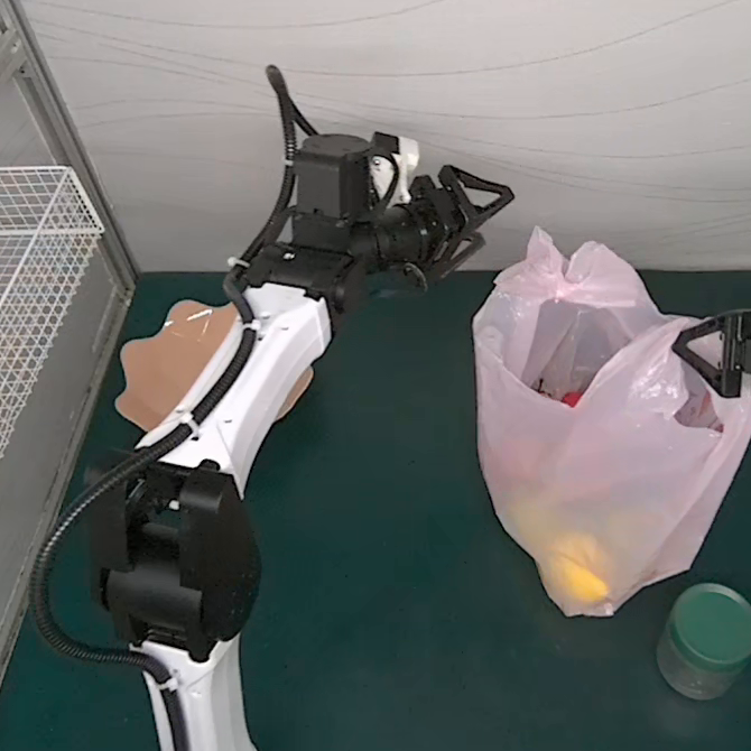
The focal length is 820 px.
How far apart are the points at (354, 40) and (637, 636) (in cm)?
75.7
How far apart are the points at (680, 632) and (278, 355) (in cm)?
46.9
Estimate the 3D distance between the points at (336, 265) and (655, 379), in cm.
28.1
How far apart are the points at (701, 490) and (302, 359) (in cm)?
37.8
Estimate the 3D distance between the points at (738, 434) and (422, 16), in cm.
60.1
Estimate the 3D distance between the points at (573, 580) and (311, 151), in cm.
51.4
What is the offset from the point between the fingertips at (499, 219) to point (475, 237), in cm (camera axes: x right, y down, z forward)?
-2.5, 1.5, 2.5
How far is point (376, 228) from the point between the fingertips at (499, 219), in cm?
15.3
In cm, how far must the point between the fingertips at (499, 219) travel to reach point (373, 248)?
16.1
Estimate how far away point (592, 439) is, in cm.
77.1
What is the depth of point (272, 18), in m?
0.96
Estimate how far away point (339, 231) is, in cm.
69.3
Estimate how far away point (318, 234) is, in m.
0.70
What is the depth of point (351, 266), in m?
0.67
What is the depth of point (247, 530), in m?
0.53
